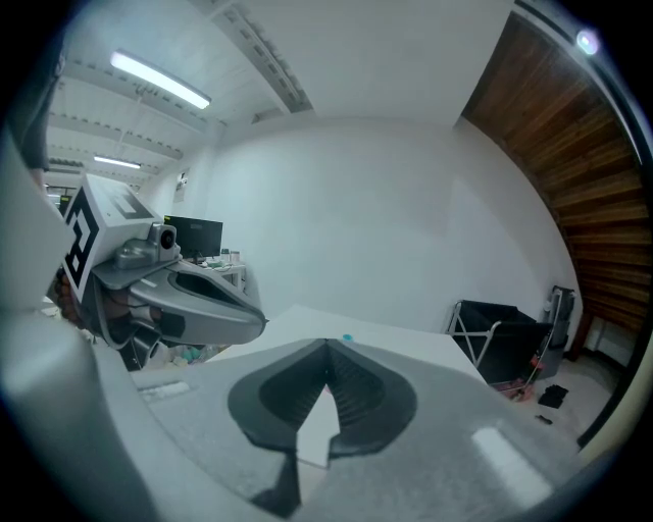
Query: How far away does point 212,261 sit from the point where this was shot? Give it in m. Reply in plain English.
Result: Roughly 1.37 m.
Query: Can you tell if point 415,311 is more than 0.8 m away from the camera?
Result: Yep.
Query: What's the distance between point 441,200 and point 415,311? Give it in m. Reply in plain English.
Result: My estimate is 1.04 m.
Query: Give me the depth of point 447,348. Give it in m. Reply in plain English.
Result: Maybe 0.50 m.
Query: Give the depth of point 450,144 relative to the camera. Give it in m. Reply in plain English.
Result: Looks like 1.04 m.
